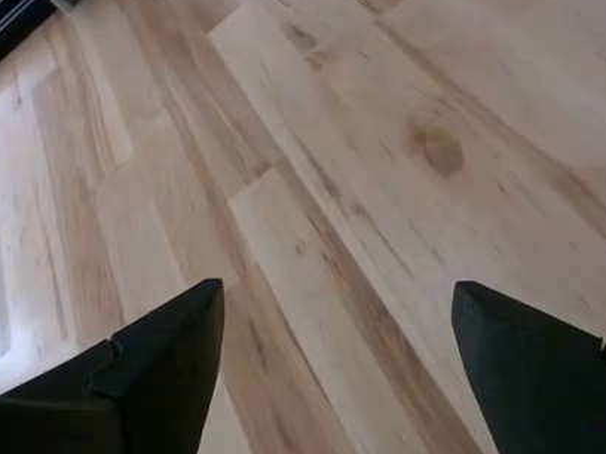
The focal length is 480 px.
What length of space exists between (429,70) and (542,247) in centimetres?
11.4

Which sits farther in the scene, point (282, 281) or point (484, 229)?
point (282, 281)

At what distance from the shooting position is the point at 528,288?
0.20 meters

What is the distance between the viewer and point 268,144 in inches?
11.36

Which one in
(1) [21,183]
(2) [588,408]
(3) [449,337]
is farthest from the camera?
(1) [21,183]

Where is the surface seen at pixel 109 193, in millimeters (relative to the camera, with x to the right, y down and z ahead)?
(-135, -23, 334)

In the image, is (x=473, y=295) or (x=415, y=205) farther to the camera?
(x=415, y=205)

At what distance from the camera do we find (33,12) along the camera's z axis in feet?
1.59

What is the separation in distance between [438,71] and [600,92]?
3.04 inches

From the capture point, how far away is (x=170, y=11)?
0.39 m

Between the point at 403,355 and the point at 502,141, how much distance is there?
4.32 inches

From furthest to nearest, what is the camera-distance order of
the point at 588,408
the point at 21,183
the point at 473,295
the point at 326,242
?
the point at 21,183, the point at 326,242, the point at 473,295, the point at 588,408

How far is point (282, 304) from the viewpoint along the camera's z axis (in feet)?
0.79

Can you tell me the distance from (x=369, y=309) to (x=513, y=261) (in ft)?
0.21

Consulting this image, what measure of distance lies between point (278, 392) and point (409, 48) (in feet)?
0.65

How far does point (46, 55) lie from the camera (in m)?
0.46

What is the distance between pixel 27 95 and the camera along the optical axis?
440 mm

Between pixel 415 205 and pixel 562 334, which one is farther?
pixel 415 205

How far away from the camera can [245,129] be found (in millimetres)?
301

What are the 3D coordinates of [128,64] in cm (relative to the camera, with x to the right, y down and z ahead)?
(-14.2, -13.2, 38.8)

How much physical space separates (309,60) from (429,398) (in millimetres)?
209

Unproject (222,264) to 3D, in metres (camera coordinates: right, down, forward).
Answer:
(-0.045, 0.021, 0.268)

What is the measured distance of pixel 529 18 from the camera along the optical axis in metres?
0.24
